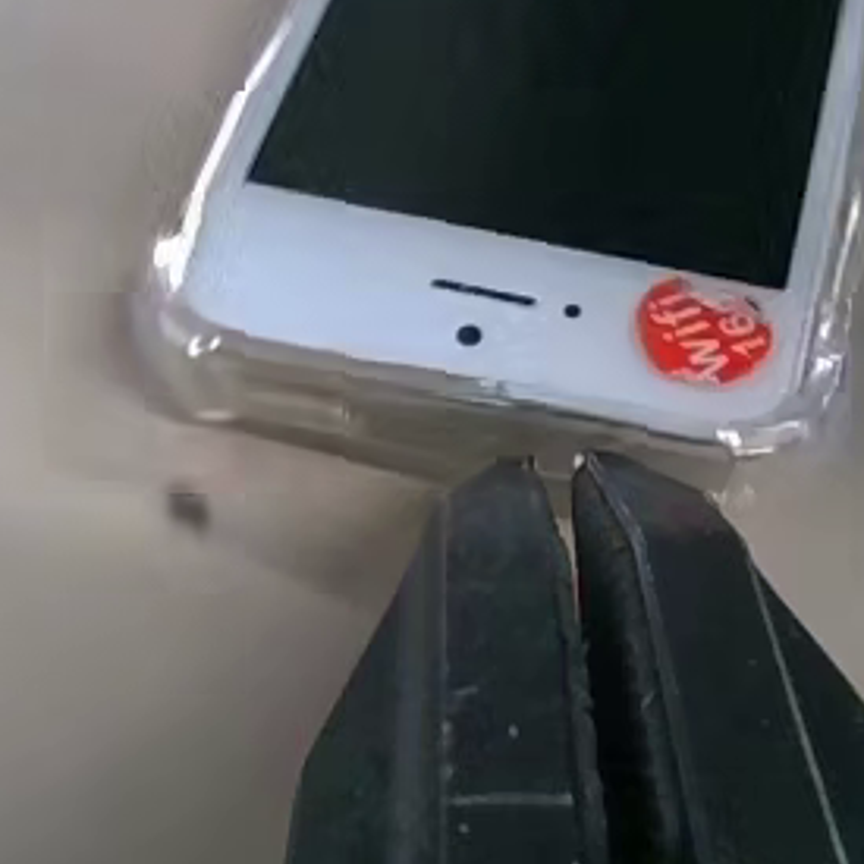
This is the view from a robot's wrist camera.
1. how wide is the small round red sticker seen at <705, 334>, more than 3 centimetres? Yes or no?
no
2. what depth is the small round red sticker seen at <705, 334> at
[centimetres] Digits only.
10.8
